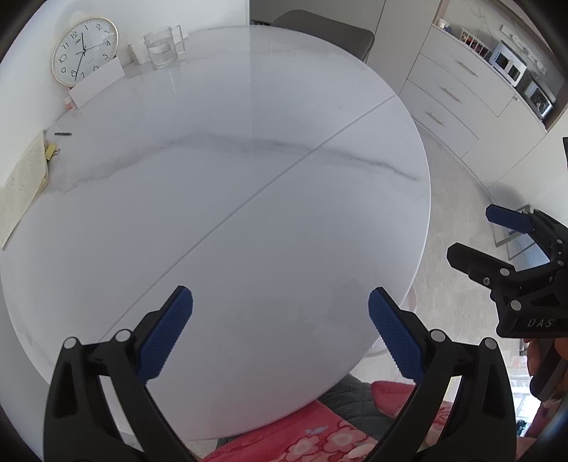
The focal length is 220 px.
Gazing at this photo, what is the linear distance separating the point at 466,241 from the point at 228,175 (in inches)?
63.80

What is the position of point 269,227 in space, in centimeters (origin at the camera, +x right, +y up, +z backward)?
(-1.2, 0.5, -25.9)

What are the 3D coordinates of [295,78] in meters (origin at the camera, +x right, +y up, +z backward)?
(0.035, 0.330, -0.385)

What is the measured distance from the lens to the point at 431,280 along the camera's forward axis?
39.46 inches

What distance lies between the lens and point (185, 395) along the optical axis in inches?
7.09

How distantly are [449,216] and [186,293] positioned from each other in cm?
163.1

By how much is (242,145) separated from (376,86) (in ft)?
1.260

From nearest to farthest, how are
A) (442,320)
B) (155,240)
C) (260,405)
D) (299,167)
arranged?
(260,405) < (155,240) < (299,167) < (442,320)

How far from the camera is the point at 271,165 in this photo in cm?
29.1

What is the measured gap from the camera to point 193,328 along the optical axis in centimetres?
21.1

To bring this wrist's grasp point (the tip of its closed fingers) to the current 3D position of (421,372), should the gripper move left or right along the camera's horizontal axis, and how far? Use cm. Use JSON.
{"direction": "right", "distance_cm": 5.2}

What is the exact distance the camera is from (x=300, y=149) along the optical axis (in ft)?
1.002

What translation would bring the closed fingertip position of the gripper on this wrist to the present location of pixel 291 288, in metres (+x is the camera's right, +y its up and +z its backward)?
(0.014, -0.028, -0.104)

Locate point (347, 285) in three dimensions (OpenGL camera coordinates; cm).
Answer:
(7.9, -6.2, -23.8)

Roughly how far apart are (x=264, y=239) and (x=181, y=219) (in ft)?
0.359

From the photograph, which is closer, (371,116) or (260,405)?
(260,405)

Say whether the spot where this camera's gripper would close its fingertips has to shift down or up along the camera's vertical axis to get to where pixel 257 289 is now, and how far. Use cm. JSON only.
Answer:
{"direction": "down", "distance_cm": 2.8}

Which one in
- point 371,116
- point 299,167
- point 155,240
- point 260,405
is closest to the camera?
point 260,405

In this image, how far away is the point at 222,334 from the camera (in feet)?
0.694

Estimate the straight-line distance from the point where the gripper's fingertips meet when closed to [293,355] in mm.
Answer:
126

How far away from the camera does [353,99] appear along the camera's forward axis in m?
0.370

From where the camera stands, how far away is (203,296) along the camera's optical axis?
225 mm

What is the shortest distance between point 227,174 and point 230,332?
19.9 cm

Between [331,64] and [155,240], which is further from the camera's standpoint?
[331,64]

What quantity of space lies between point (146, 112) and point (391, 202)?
478mm

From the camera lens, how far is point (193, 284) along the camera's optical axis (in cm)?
22.9

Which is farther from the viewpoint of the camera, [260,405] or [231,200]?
[231,200]
